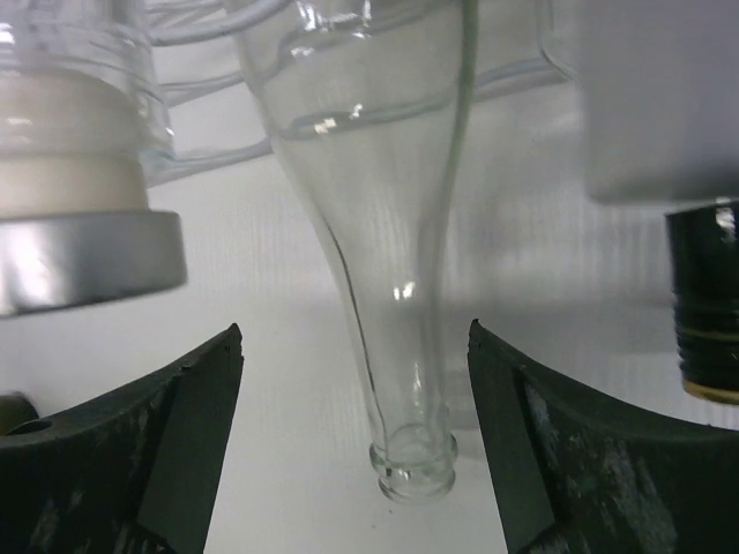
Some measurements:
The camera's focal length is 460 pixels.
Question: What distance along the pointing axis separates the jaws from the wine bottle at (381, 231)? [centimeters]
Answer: Looks like 6.4cm.

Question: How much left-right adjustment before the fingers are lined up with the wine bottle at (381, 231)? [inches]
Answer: Just about 0.4in right.

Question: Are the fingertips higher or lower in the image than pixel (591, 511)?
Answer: The fingertips are higher in the image.

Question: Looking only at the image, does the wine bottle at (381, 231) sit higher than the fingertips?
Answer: Yes.

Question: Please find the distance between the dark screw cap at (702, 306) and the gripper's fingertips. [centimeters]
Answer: Looks like 9.5cm.

